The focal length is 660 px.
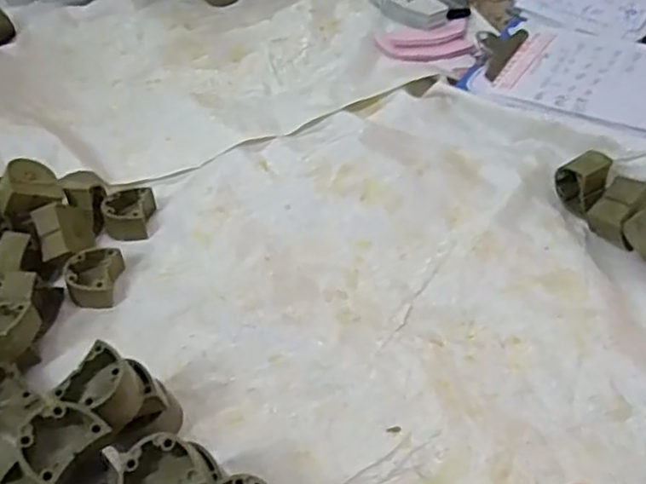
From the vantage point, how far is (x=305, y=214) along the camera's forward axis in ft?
1.870

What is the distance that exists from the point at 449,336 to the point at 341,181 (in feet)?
0.569

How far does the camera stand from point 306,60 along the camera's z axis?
29.47 inches

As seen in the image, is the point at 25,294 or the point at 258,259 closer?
the point at 25,294

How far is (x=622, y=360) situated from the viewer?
17.45 inches

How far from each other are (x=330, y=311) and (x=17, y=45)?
21.95 inches

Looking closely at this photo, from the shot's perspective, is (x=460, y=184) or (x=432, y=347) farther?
(x=460, y=184)

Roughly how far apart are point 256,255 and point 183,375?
116 millimetres

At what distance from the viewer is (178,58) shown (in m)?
0.780

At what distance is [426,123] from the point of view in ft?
2.080

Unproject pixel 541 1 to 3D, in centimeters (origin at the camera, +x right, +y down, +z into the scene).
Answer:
(25.1, -27.6, 76.1)

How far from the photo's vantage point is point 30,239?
53.6 cm

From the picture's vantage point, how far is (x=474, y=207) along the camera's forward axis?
0.552 metres

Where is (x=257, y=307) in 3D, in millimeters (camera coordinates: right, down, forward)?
(-50, 50, 510)

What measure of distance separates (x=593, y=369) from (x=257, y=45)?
0.527 m

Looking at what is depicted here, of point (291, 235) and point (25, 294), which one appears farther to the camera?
point (291, 235)

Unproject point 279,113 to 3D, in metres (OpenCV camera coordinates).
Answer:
(-0.043, -0.129, 0.665)

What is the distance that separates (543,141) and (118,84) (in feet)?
1.523

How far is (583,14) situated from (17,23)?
2.253 feet

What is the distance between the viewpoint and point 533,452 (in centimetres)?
41.6

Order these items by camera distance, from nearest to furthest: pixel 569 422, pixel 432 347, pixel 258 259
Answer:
pixel 569 422
pixel 432 347
pixel 258 259

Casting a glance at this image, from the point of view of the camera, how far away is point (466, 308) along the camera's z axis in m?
0.497

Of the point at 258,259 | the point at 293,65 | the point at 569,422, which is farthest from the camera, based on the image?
the point at 293,65
